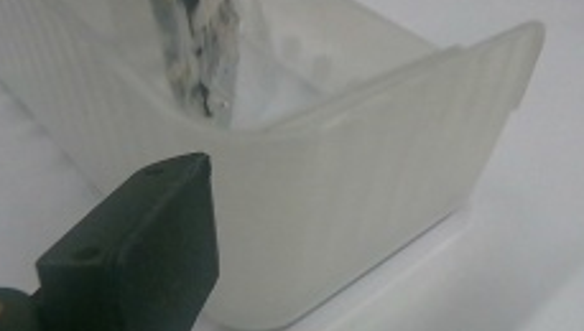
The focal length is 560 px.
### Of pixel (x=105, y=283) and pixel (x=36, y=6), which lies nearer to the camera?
Pixel (x=105, y=283) sits closer.

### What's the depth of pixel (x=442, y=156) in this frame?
Close to 183 mm.

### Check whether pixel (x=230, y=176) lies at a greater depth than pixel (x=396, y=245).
No.

